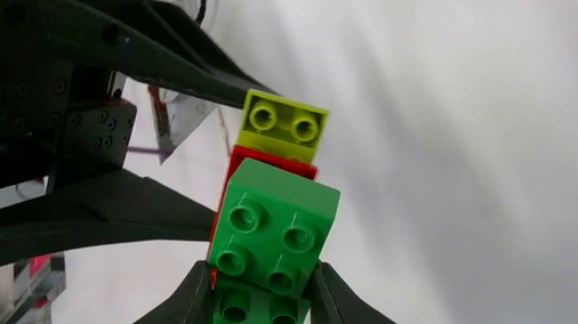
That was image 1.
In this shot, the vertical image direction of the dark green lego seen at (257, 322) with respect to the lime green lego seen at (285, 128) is down.
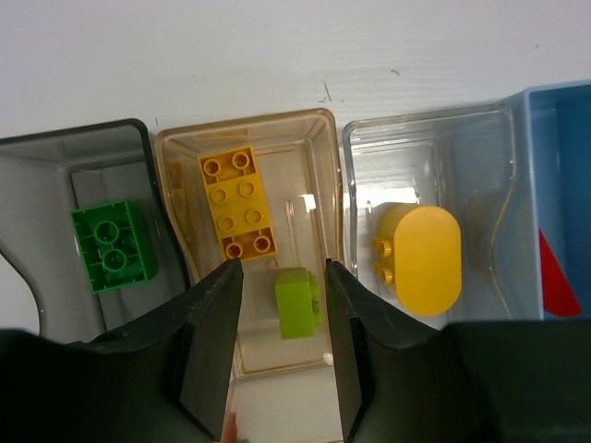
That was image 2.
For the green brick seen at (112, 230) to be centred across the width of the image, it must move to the right.
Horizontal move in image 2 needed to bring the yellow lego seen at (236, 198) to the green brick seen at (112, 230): left.
